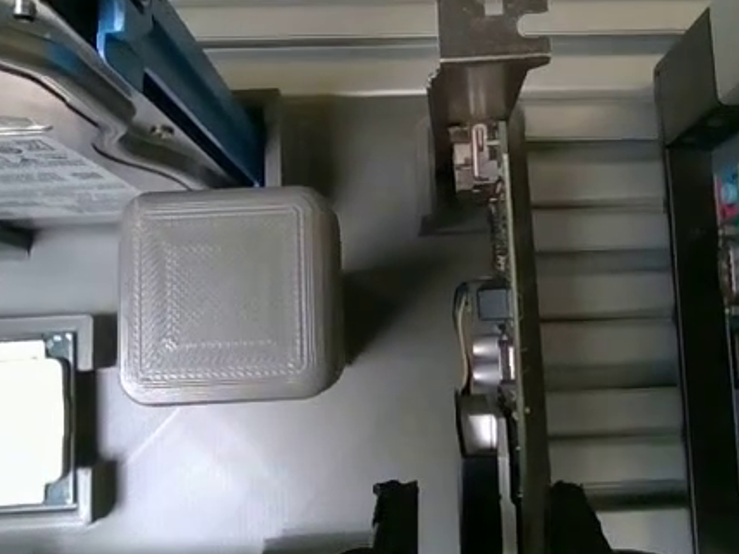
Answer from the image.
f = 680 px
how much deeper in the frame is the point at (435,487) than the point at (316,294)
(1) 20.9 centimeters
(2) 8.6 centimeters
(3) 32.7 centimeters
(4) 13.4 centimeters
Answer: 4
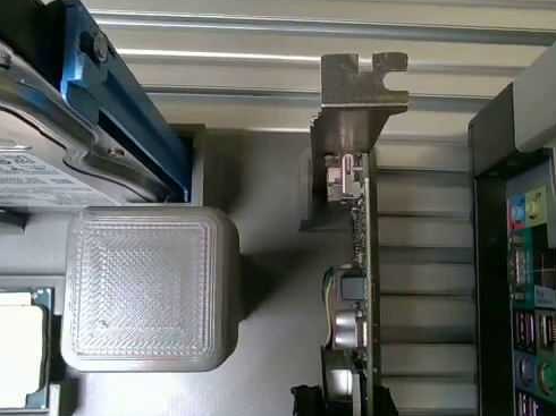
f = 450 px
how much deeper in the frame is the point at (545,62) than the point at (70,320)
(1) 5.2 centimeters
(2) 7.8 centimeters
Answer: 2
